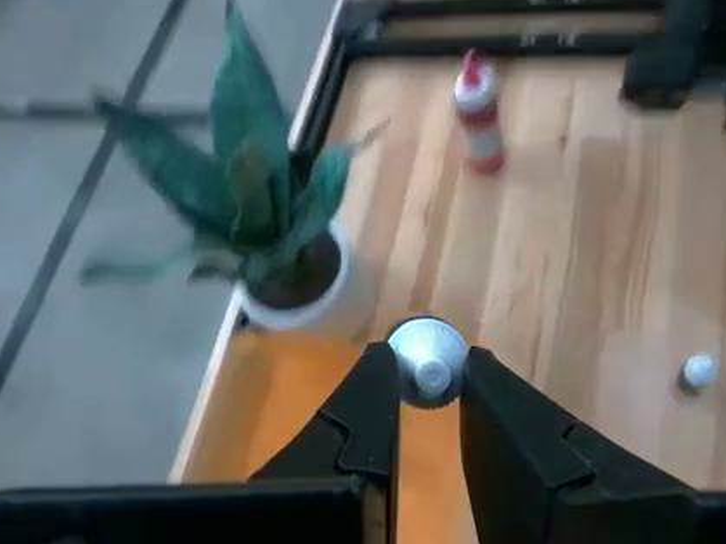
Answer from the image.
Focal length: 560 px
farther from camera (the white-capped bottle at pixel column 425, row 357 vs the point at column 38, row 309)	point at column 38, row 309
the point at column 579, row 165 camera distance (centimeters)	47.4
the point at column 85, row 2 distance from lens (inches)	92.6
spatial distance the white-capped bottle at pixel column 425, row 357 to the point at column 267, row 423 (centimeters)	39.0
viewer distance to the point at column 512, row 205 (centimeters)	47.8
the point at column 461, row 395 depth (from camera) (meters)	0.099
